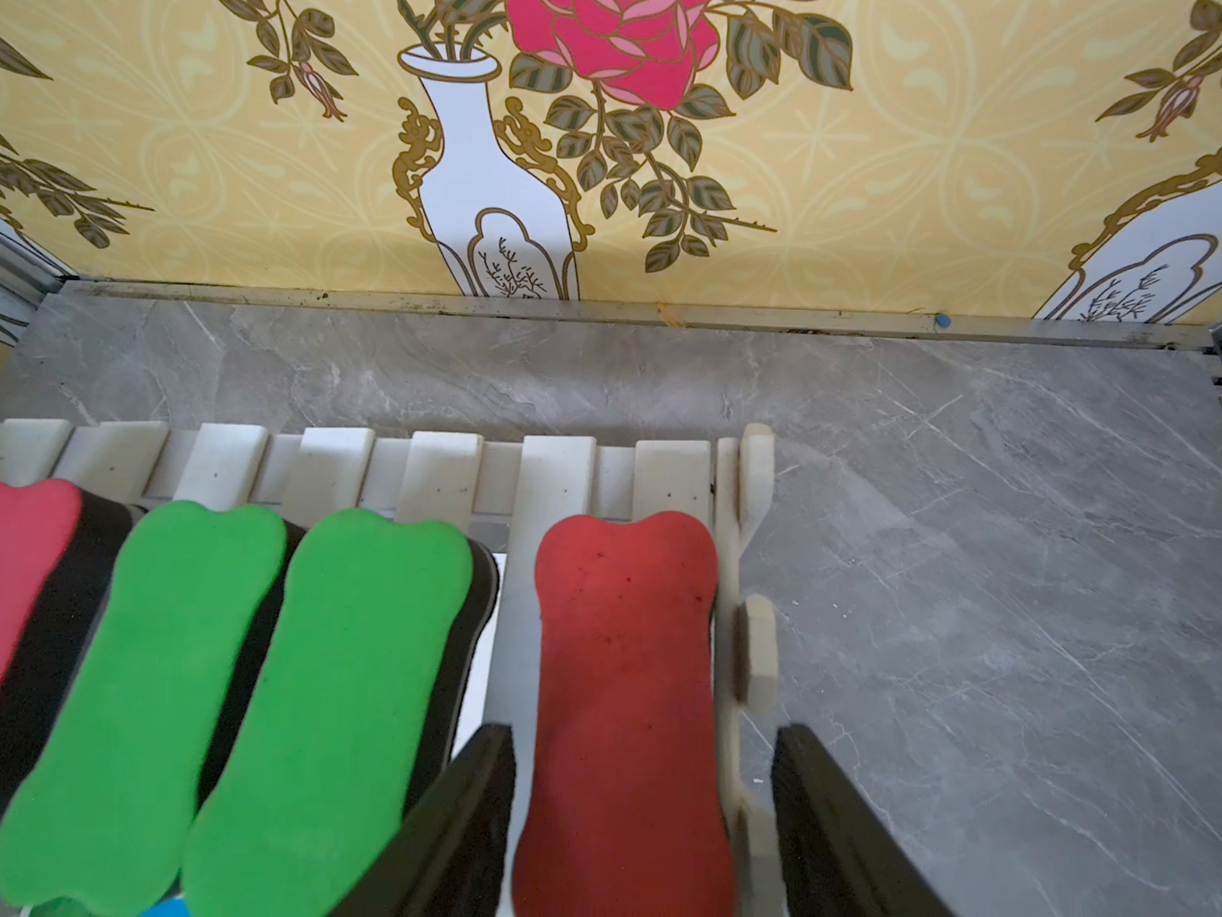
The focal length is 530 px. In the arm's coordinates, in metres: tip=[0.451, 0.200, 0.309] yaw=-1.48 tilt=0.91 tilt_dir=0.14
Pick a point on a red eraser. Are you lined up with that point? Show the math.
Red eraser: pixel (625, 670)
Where the gripper would land if lowered vertically: (635, 752)
Error right in the image ≈ -0.002 m
Error up in the image ≈ 0.012 m
Image right, in the arm's axes = (cos(yaw), sin(yaw)) = (cos(-1.48), sin(-1.48)) = (0.091, -0.996)
Image up, in the arm's axes = (-sin(yaw), cos(yaw)) = (0.996, 0.091)
Move = error right * image right + error up * image up = -0.002 * (0.091, -0.996) + 0.012 * (0.996, 0.091) = (0.012, 0.003) m
Target = tip + move = (0.451, 0.200) + (0.012, 0.003) = (0.463, 0.203) m
Distance to move = sqrt(0.012^2 + 0.003^2) = 0.012 m
Lined up (within 0.02 m)? 0.012 < 0.02, so yes
